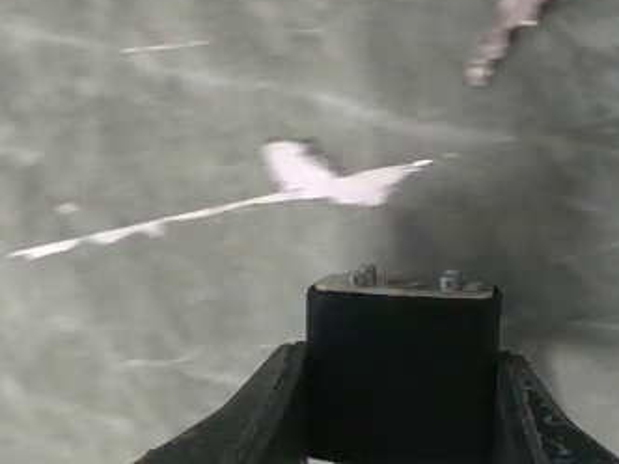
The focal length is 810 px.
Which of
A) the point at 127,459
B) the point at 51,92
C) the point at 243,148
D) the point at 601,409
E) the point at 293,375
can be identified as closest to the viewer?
the point at 293,375

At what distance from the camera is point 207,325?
0.640 ft

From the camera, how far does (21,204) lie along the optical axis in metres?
0.212

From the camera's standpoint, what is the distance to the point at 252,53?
16.5 centimetres

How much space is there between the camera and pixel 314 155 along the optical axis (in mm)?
166

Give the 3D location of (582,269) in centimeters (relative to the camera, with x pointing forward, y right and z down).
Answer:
(14.5, 5.1, 0.7)

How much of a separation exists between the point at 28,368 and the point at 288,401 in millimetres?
138

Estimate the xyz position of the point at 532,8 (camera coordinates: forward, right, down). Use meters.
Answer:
(0.135, 0.038, -0.038)

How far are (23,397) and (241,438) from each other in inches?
6.15

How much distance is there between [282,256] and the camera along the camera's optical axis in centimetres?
17.8

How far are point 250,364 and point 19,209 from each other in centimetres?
7.0

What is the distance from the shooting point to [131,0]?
6.92 inches

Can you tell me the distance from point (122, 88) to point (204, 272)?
1.72 inches

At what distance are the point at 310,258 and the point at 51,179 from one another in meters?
0.070

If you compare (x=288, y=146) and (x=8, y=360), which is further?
(x=8, y=360)

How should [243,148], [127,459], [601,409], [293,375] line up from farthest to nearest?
1. [127,459]
2. [243,148]
3. [601,409]
4. [293,375]

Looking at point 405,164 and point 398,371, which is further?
point 405,164

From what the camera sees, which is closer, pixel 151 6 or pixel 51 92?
pixel 151 6

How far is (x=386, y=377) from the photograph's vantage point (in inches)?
5.25

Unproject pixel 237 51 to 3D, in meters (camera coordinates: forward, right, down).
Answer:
(0.167, -0.013, -0.036)

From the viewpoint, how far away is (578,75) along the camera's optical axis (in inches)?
5.30

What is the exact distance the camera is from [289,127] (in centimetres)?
16.7

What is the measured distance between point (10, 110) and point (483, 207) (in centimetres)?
11.7
